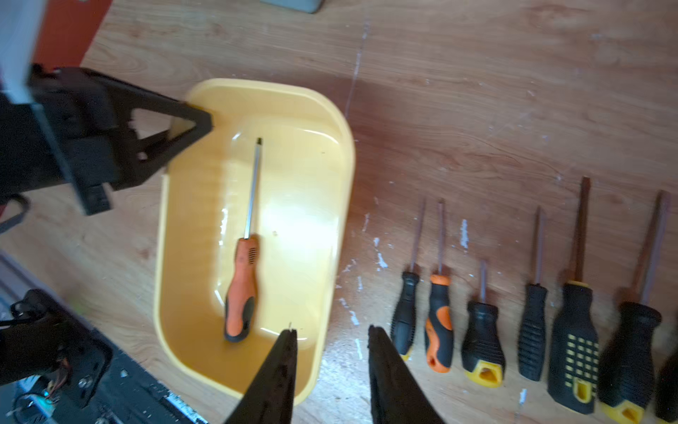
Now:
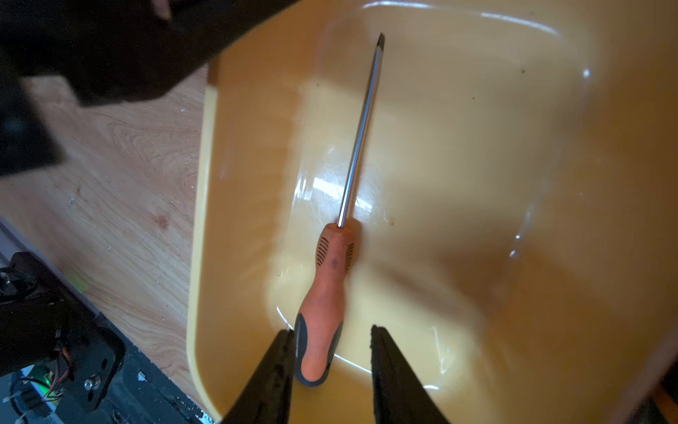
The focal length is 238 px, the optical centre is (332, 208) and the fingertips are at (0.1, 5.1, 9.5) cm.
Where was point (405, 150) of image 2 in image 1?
[278, 194]
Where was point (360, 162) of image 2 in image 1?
[256, 201]
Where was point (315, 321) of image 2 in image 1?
[234, 296]
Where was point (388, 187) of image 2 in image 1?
[271, 214]
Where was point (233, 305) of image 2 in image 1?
[184, 292]
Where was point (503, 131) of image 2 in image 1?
[320, 181]
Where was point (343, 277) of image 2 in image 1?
[252, 269]
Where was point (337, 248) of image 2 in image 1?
[242, 250]
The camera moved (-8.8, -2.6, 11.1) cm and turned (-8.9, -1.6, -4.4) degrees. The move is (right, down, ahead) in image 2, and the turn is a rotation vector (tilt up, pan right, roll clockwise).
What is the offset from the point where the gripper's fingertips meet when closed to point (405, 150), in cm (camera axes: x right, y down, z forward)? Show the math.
Match in image 1: (278, 194)
Lens distortion: small
With the camera's turn undone = (278, 194) rotated by (8.9, 1.6, 4.4) degrees = (286, 153)
Disparity in x = 286 - 405 = -119 px
Pixels from centre = 286 - 332 = -46 px
Depth = (focal length · move right - pixels from centre · move ahead) / disparity = (238 · (-8.8) - (-46) · 11.1) / (-119) = (-2094.4 - (-510.6)) / (-119) = -1583.8 / (-119) = 13.3 cm
Right of the camera ≈ 4.1 cm
Down from the camera ≈ -3.0 cm
Offset = (right, down, depth) - fingertips = (4.1, -3.0, 13.3) - (0.1, 5.1, 9.5) = (4.0, -8.1, 3.8) cm
Between the fingers? no
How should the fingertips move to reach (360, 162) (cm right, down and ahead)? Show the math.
Match in image 1: (256, 201)
Lens distortion: small
With the camera's turn undone = (256, 201) rotated by (8.9, 1.6, 4.4) degrees = (264, 158)
Disparity in x = 264 - 360 = -96 px
Pixels from centre = 264 - 332 = -68 px
Depth = (focal length · move right - pixels from centre · move ahead) / disparity = (238 · (-8.8) - (-68) · 11.1) / (-96) = (-2094.4 - (-754.8)) / (-96) = -1339.6 / (-96) = 14.0 cm
Right of the camera ≈ 1.6 cm
Down from the camera ≈ -2.5 cm
Offset = (right, down, depth) - fingertips = (1.6, -2.5, 14.0) - (0.1, 5.1, 9.5) = (1.5, -7.6, 4.5) cm
Between the fingers? no
